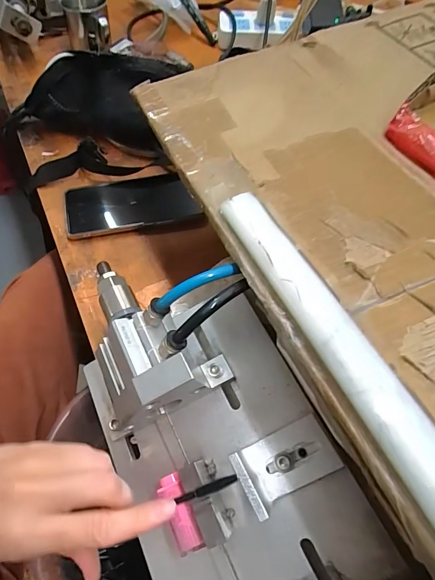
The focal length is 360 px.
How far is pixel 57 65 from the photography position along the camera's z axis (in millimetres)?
441

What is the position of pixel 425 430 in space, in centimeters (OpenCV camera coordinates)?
(9.2, 6.5, 17.3)

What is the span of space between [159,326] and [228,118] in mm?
189

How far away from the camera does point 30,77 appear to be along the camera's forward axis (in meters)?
0.566

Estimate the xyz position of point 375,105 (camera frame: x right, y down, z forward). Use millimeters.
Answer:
(134, -161, 347)

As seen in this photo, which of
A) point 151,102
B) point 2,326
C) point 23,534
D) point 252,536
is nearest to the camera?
point 23,534

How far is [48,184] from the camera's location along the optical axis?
1.441 feet

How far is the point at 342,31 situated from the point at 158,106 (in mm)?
218

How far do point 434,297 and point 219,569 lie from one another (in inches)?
8.80

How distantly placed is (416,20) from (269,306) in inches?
14.66

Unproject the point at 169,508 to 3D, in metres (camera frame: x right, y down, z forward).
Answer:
(-0.028, 0.123, 0.191)

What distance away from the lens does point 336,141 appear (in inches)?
12.08

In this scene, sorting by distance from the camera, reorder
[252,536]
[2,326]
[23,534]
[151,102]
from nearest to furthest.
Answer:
[23,534] → [252,536] → [151,102] → [2,326]

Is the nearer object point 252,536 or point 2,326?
point 252,536

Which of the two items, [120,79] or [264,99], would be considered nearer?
[264,99]

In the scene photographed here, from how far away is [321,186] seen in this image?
277 millimetres

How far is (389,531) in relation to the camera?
0.230 m

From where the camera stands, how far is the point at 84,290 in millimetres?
366

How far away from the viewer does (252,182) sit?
0.272 metres

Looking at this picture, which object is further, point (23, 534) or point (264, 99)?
point (264, 99)

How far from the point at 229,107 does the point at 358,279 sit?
19.3 cm

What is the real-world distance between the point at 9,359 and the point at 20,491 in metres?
0.296

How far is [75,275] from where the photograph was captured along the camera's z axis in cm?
37.8
